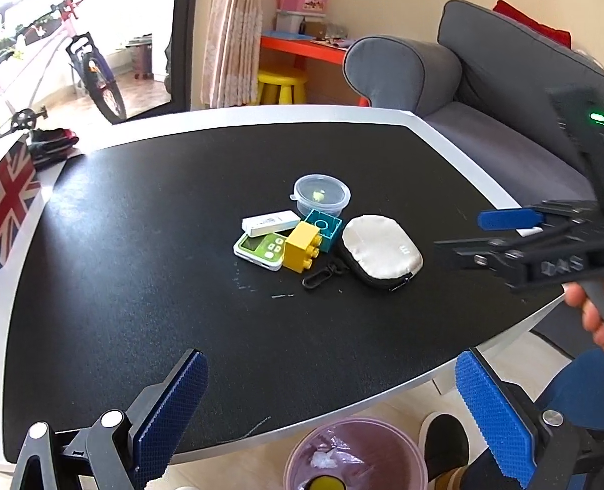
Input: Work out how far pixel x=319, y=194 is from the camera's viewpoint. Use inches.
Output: 13.0 inches
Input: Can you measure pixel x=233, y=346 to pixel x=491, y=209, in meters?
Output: 0.410 meters
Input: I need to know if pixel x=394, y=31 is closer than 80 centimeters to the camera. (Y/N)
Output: N
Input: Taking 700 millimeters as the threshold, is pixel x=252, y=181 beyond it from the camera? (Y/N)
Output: N
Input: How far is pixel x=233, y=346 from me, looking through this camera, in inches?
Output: 8.5 inches
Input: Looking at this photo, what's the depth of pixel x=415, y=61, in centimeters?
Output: 59.4 centimeters
